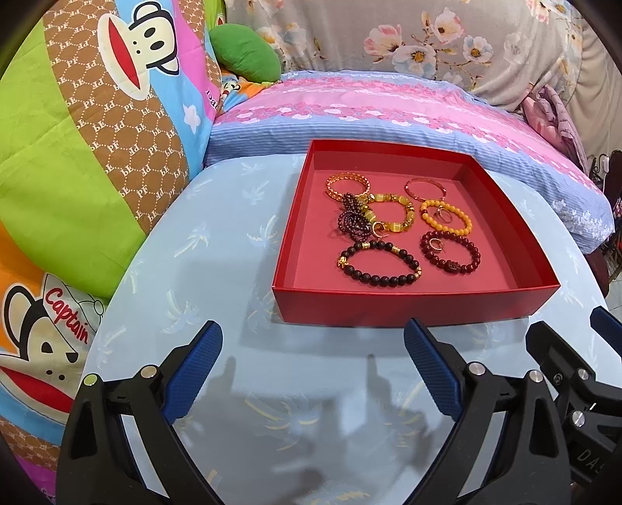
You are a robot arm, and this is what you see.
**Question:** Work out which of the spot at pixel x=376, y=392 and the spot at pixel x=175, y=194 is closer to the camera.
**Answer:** I'd say the spot at pixel x=376, y=392.

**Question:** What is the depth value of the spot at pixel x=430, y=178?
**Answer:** Its depth is about 31.1 centimeters.

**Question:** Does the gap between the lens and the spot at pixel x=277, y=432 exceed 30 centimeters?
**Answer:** No

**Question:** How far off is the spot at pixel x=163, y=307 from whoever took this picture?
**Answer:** Around 18.9 centimeters.

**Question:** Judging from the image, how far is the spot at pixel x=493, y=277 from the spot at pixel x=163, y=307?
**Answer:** Around 32.3 centimeters, point to point.

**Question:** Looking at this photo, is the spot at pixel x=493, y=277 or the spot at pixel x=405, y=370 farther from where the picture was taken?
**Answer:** the spot at pixel x=493, y=277

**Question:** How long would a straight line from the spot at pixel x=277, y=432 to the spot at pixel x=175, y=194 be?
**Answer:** Around 34.6 centimeters.

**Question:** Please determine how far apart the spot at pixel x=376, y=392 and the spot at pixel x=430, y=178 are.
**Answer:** The distance is about 29.8 centimeters.

